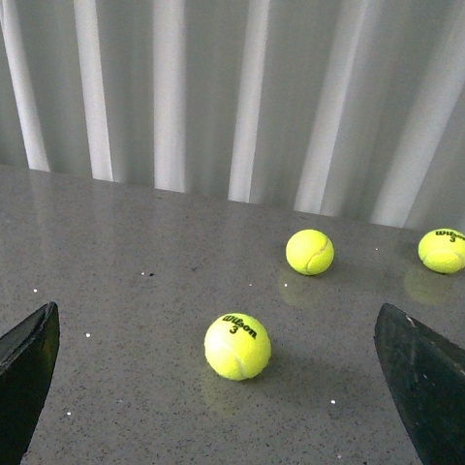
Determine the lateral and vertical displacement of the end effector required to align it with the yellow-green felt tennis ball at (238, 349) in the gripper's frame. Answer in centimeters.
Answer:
right by 5.0 centimeters and down by 21.2 centimeters
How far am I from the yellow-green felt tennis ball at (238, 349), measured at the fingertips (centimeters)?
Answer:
29.2 centimeters
